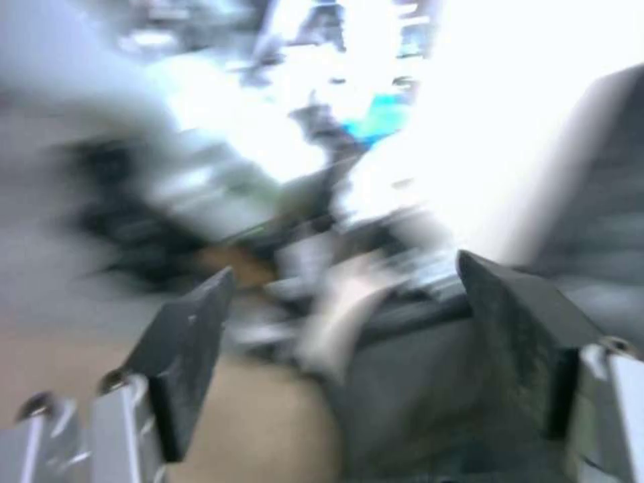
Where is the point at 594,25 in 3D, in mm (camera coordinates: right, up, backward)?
(411, 248, -488)

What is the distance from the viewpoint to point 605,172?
0.406 metres

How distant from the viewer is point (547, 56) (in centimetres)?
53.4

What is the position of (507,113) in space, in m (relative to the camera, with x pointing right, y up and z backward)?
(0.327, 0.173, -0.571)

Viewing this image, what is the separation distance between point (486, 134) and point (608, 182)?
22.4 cm

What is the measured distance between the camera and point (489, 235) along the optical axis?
556 mm

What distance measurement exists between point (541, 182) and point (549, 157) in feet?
0.100

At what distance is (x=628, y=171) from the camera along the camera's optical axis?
38.9cm

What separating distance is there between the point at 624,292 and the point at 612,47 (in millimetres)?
283

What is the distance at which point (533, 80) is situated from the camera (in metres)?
0.545

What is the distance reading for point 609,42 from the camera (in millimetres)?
468

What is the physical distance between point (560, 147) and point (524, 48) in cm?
16.6

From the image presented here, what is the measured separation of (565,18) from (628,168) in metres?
0.246

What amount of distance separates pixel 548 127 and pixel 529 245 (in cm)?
15.0

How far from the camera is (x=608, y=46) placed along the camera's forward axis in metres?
0.469

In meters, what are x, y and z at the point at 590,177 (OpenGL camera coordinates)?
(0.347, 0.065, -0.418)

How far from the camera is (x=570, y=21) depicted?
0.516 metres

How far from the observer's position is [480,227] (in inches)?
22.49
